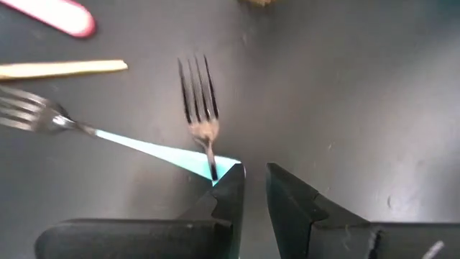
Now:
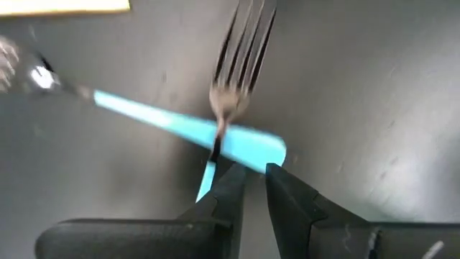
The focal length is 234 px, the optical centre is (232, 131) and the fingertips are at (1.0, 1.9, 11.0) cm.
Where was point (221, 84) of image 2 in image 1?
[194, 120]
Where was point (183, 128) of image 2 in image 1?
[170, 154]
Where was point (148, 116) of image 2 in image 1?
[140, 146]
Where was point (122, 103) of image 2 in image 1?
[119, 137]
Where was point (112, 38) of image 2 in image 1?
[113, 90]
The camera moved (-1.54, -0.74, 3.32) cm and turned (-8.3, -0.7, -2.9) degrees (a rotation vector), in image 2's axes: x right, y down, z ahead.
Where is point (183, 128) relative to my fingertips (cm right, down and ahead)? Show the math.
Same point in image 1: (170, 154)
Lens distortion: small
Without the rotation = (170, 154) rotated by (8.3, 0.7, 2.9) degrees = (173, 117)
Shift in y = 117 - 128 = -11 px
Pixels from centre = 117 - 131 = -14 px
Depth = (focal length × move down - pixels from centre × move ahead) / shift = (234 × (-0.74) - (-14) × 3.32) / (-11) = (-173.16 - (-46.48)) / (-11) = -126.68 / (-11) = 11.5 cm
Right of the camera = (x - centre x) × depth / focal length = (183 - 232) × 11.5 / 234 = -2.4 cm
Down from the camera = (y - centre y) × depth / focal length = (128 - 131) × 11.5 / 234 = -0.1 cm
From the fingertips = (right, down, depth) - fingertips = (-2.4, -0.1, 11.5) - (1.0, 1.9, 11.0) = (-3.4, -2.0, 0.5) cm
Between the fingers? maybe
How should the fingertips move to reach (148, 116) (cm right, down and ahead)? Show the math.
Same point in image 1: (140, 146)
Lens distortion: small
Without the rotation = (140, 146) rotated by (8.3, 0.7, 2.9) degrees = (143, 107)
Shift in y = 107 - 116 = -9 px, too small to triangulate
Depth by eye ≈ 11.4 cm
Right of the camera = (x - centre x) × depth / focal length = (148 - 232) × 11.4 / 234 = -4.1 cm
Down from the camera = (y - centre y) × depth / focal length = (116 - 131) × 11.4 / 234 = -0.7 cm
From the fingertips = (right, down, depth) - fingertips = (-4.1, -0.7, 11.4) - (1.0, 1.9, 11.0) = (-5.1, -2.6, 0.4) cm
Between the fingers? no
